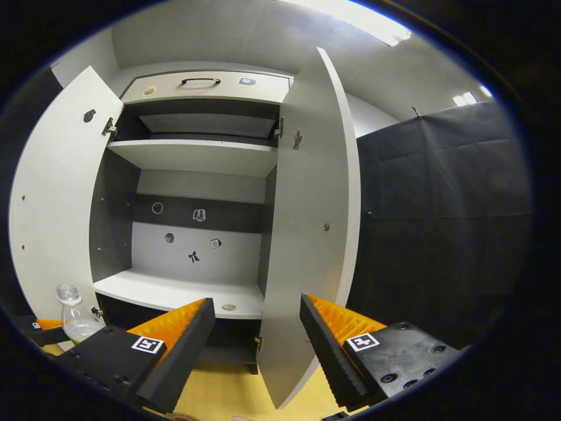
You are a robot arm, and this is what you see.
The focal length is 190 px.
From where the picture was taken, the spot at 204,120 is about 52cm away.
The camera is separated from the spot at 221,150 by 43cm.
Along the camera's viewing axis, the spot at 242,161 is 51cm out.
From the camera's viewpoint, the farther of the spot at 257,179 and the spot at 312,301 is the spot at 257,179.
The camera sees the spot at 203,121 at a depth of 52cm.
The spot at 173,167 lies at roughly 55cm from the camera.
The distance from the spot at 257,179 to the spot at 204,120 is 31cm.
